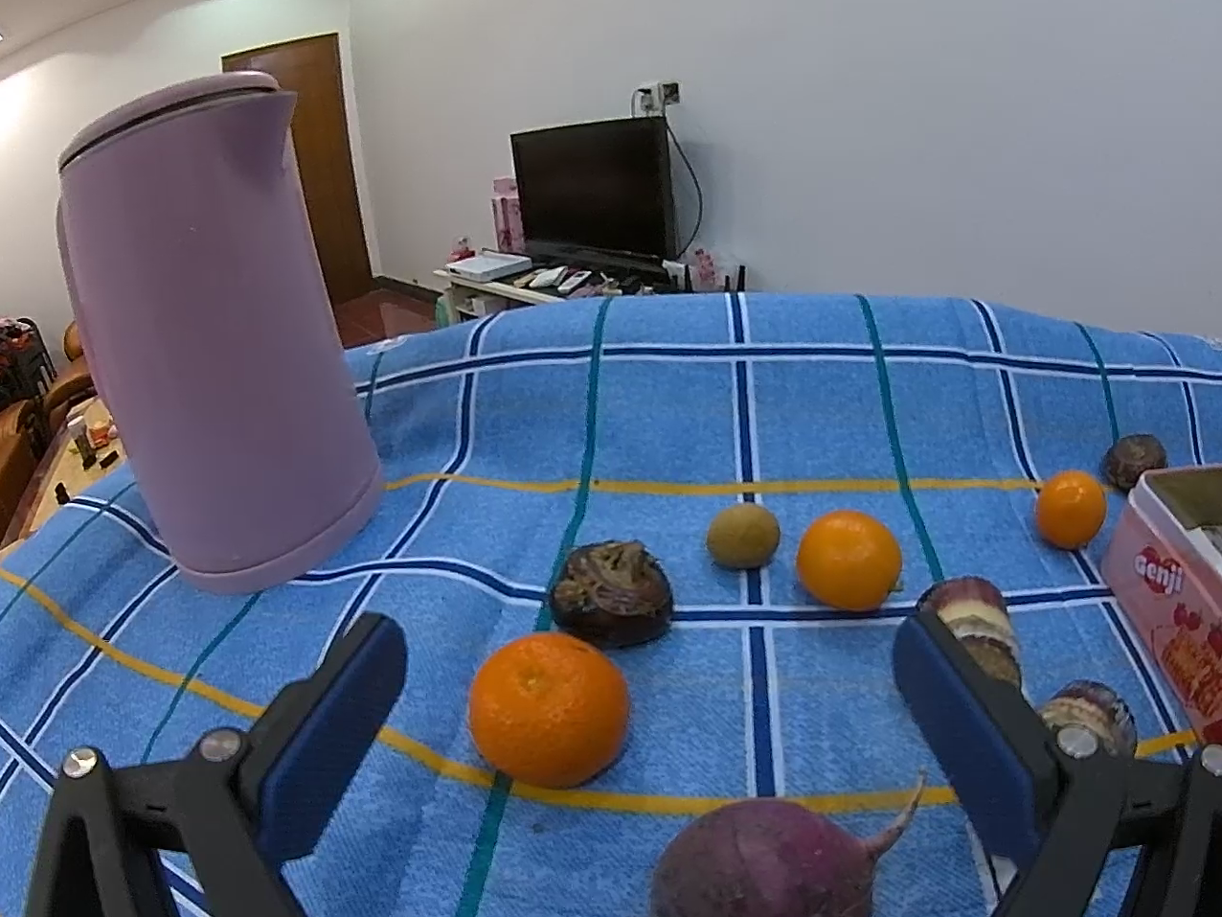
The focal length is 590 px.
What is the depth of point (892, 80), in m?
1.089
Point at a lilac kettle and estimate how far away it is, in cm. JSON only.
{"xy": [214, 342], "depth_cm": 19.1}
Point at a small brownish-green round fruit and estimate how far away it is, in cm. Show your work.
Pixel: (742, 534)
Edges: (705, 537), (780, 537)
Apparent size = 780 - 705 = 75 px
Physical size ≈ 3.1 cm
Depth = focal length * physical size / apparent size = 590 * 3.1 / 75 = 24.4 cm
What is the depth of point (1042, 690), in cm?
16.2
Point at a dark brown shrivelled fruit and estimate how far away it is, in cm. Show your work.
Pixel: (611, 593)
Edges: (549, 608), (669, 584)
Apparent size = sqrt((669 - 549)^2 + (608 - 584)^2) = 122 px
Physical size ≈ 4.4 cm
Depth = focal length * physical size / apparent size = 590 * 4.4 / 122 = 21.3 cm
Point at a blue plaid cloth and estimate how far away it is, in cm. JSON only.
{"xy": [760, 390], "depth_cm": 30.6}
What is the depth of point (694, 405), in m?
0.305
